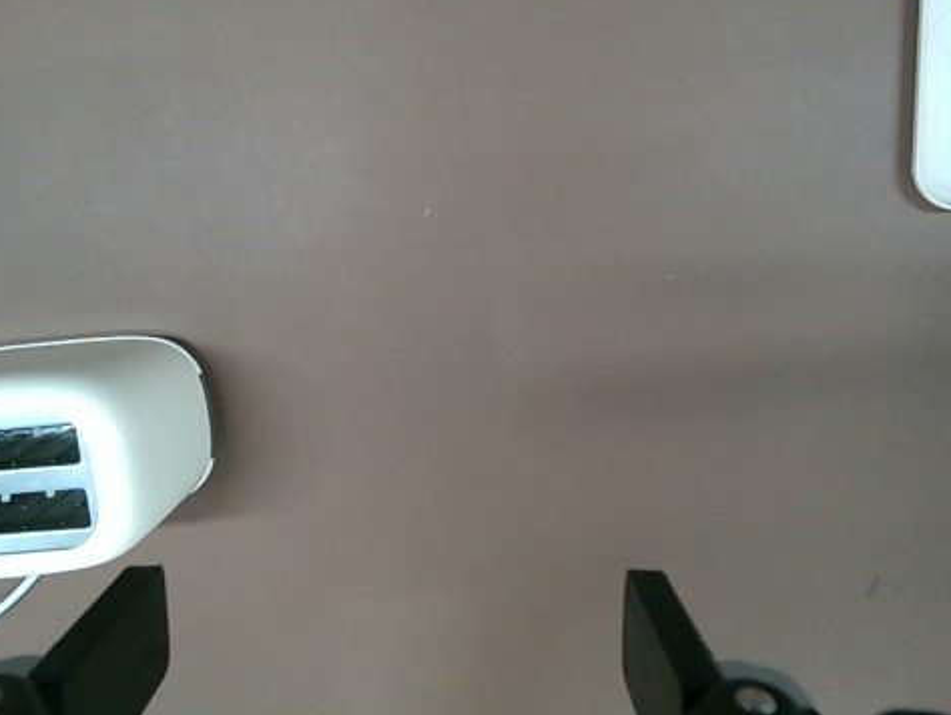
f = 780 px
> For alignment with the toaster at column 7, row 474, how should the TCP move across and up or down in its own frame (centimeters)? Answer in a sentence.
In gripper coordinates, pointing the fingers straight at the toaster at column 7, row 474 calls for a shift of 27 cm to the left and 6 cm down.
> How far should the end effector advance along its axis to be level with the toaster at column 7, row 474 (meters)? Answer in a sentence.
Along the tool axis, the toaster at column 7, row 474 sits beyond the tool tip by 0.33 m.
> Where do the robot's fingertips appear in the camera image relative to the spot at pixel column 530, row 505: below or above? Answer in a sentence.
In the camera image, the robot's fingertips are below the spot at pixel column 530, row 505.
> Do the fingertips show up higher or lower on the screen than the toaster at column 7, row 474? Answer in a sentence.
The fingertips are lower in the picture.
